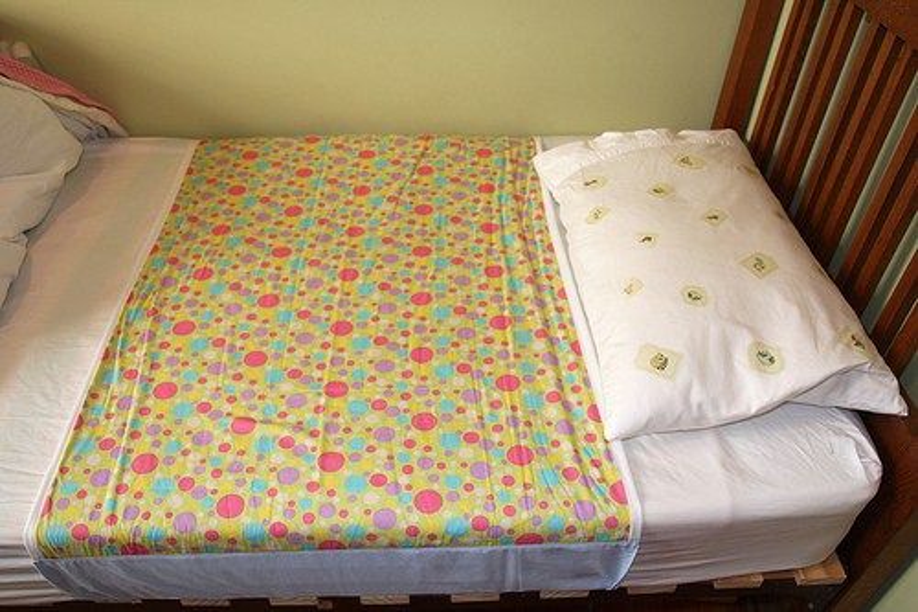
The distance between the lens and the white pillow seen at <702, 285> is 6.0 feet.
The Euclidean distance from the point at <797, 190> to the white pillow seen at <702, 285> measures 1.7 feet.
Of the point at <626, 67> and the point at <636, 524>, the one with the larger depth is the point at <626, 67>.
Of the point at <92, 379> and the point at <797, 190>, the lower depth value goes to the point at <92, 379>.
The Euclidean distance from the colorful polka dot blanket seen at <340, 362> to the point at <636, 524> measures 2.0 feet.
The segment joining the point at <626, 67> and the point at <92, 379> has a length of 4.5 feet.
